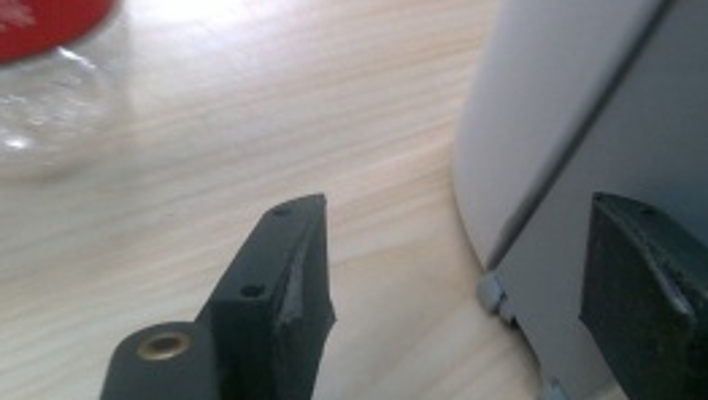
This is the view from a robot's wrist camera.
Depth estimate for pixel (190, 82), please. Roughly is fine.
About 18 cm.
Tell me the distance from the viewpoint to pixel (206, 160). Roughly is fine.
17 cm or so.
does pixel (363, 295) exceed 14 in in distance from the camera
No.
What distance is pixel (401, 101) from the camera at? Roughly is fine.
Pixel (401, 101) sits about 20 cm away.
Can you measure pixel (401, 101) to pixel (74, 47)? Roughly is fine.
roughly 10 cm
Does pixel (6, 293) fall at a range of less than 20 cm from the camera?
Yes.
